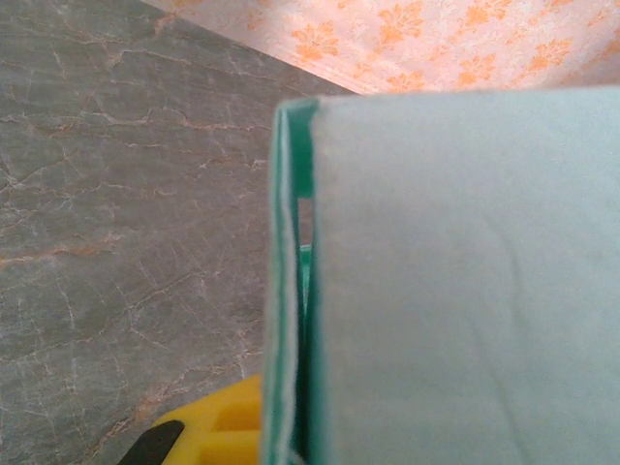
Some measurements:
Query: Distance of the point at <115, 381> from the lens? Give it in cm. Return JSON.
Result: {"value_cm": 20.9}
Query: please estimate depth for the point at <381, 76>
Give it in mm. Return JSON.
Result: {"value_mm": 473}
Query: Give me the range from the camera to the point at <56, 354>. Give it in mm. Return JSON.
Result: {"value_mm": 199}
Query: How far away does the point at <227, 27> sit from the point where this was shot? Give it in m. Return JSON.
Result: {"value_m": 0.383}
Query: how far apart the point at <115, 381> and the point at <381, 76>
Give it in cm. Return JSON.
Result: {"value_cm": 43.3}
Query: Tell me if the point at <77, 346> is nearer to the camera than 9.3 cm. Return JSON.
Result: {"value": false}
